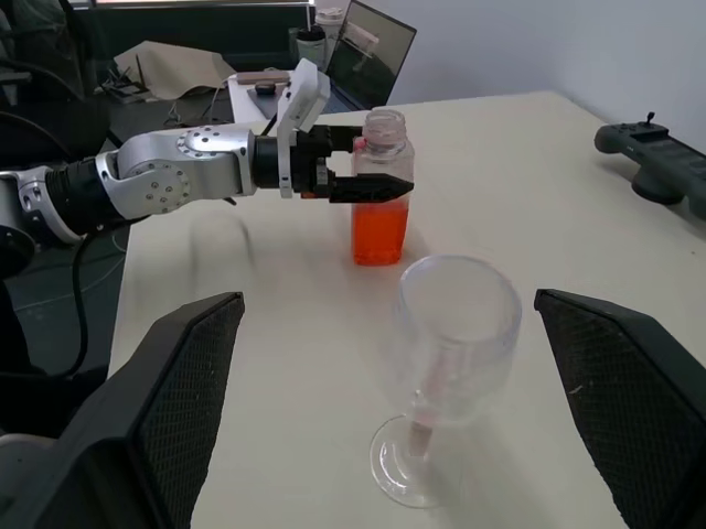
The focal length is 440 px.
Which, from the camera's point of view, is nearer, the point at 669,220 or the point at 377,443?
the point at 377,443

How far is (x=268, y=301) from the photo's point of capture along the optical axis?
1.391 ft

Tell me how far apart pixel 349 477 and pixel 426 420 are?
9.5 cm

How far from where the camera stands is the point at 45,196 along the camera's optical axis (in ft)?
1.17

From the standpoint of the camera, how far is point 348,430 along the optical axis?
12.90 inches

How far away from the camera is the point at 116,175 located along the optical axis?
1.207 feet

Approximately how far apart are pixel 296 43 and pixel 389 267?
3.191 feet

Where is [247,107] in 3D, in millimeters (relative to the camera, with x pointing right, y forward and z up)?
(-258, 1089, 400)

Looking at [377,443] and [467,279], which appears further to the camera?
[377,443]

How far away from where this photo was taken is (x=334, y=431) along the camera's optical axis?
1.075 ft

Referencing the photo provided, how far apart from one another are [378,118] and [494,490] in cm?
30.8

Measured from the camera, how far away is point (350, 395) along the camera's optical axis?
0.35m

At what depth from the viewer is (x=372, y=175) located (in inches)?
15.48

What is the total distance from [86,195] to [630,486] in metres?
0.41

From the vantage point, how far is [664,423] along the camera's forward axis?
0.207 feet

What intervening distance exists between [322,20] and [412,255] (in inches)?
38.31

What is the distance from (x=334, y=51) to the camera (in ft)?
3.89

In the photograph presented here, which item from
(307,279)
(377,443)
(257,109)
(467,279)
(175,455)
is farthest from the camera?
(257,109)

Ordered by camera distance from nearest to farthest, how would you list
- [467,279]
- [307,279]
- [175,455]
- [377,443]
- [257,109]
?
[175,455], [467,279], [377,443], [307,279], [257,109]

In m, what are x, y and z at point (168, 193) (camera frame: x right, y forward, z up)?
(-0.161, 0.381, 0.064)

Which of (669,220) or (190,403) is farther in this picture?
(669,220)

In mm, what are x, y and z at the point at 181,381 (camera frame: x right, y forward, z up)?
(-27, 68, -18)

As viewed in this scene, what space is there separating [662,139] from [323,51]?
0.88m
